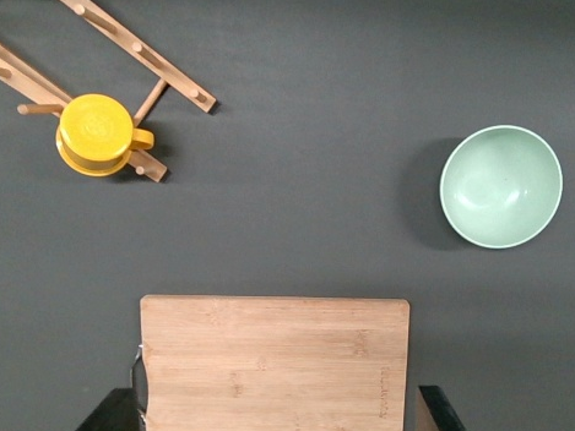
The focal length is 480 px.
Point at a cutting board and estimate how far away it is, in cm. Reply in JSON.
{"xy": [269, 386], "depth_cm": 60.0}
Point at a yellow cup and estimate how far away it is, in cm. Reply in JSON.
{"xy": [97, 137], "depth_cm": 46.0}
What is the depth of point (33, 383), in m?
0.615
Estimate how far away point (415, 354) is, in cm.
60.8
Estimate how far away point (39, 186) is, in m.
0.575
